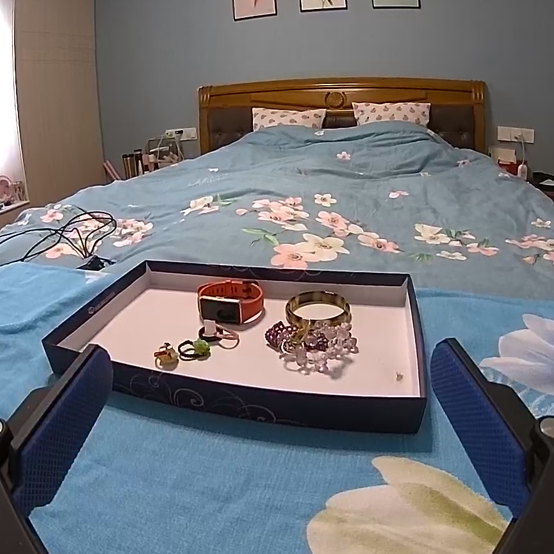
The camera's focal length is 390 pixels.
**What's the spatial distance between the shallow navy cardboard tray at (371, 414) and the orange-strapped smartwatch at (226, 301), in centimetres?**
They're about 18.0 cm apart.

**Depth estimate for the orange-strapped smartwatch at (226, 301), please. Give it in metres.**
0.361 m, roughly.

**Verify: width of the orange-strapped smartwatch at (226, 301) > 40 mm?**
yes

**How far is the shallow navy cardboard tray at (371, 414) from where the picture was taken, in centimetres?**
Looks like 22.2 cm.

